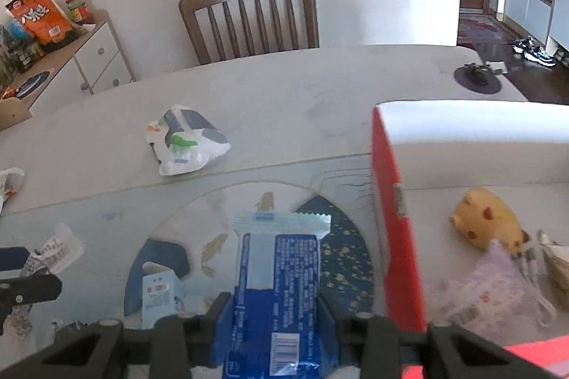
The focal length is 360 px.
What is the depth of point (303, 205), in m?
0.37
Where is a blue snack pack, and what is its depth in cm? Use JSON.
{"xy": [275, 336], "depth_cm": 13.2}
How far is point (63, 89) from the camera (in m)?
0.81
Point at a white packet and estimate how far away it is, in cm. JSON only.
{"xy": [183, 140], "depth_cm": 39.6}
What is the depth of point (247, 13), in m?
1.08
